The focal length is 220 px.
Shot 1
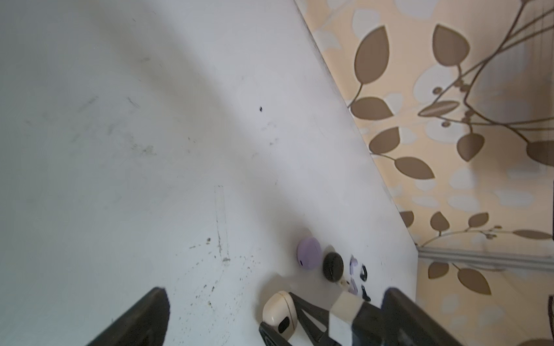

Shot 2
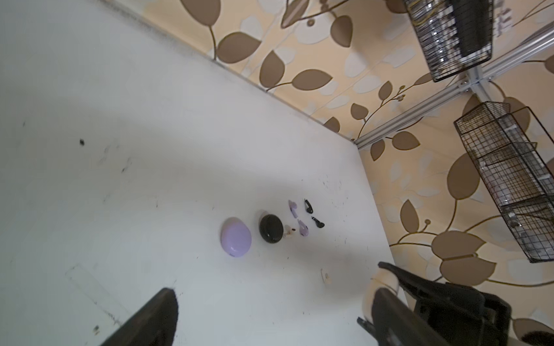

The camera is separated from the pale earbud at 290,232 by 43.9cm.
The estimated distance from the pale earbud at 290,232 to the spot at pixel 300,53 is 39.9cm.
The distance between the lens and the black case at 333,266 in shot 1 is 38.5cm.
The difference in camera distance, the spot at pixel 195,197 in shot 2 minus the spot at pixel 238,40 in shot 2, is -15.5cm.
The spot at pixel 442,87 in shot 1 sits 46.6cm from the camera.
